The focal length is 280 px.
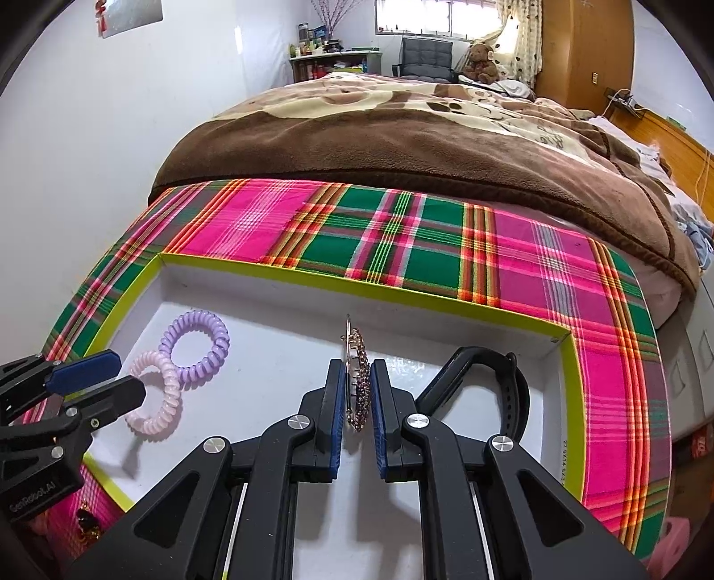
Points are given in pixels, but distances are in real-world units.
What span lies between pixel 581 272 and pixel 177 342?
1.050ft

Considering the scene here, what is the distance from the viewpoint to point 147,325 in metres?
0.17

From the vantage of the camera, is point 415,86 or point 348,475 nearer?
point 348,475

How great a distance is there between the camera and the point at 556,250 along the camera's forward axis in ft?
0.64

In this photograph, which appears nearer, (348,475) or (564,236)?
(348,475)

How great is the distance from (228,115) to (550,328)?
917mm

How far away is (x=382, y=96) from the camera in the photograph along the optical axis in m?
0.71

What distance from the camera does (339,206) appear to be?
0.779 ft

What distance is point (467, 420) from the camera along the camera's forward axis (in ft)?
0.39

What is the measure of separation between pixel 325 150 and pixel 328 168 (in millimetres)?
52

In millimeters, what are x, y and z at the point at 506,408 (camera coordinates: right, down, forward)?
(77, 55, 116)

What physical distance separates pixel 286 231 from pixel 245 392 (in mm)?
139

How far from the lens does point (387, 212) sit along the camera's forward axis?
22.9 centimetres

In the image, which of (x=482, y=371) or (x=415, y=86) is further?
(x=415, y=86)

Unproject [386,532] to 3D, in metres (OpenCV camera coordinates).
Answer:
(0.014, 0.103, 0.088)

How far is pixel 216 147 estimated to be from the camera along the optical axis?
1.817ft

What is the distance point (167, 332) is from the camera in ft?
0.50

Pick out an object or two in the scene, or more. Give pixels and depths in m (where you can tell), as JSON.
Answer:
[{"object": "jewelled hair clip", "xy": [359, 357], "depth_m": 0.137}, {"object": "black watch strap", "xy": [513, 379], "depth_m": 0.114}, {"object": "pink tie", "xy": [168, 402]}, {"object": "tray", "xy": [357, 286], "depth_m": 0.140}]
